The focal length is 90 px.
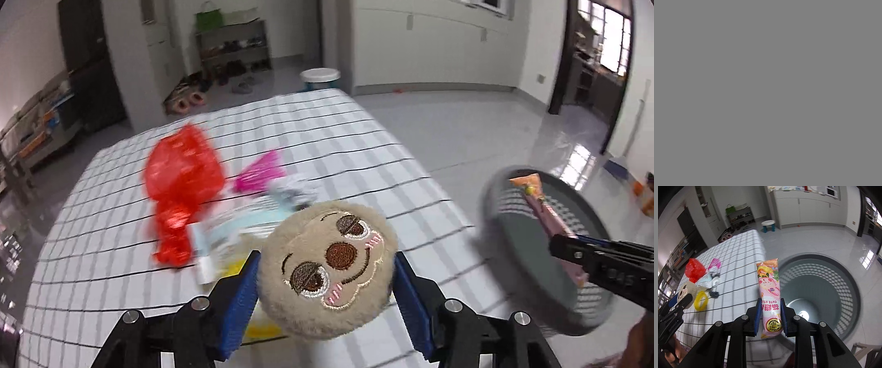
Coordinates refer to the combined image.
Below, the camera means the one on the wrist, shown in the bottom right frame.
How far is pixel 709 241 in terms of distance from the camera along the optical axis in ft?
5.14

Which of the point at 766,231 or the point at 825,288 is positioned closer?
the point at 825,288

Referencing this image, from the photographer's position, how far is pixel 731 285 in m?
0.25

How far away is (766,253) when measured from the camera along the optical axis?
1.07 meters

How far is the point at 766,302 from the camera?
0.11 meters

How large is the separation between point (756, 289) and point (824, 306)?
0.30 m

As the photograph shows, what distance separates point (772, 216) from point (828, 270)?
2.00 m

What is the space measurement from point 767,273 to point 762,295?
37 millimetres

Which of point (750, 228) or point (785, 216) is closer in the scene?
point (785, 216)

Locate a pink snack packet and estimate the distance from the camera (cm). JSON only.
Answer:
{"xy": [770, 296], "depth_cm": 11.2}

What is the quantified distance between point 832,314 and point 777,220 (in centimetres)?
176.9

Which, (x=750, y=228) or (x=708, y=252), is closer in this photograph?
(x=708, y=252)

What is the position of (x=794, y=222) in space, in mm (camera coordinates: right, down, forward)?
(474, -1167, 1352)

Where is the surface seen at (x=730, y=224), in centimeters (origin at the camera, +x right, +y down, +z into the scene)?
(-126.9, -182.9, 205.3)

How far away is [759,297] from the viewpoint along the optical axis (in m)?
0.20

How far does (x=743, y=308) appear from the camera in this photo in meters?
0.20

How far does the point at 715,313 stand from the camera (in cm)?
20.1

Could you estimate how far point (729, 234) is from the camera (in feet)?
5.92

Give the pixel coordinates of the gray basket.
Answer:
[854, 286]
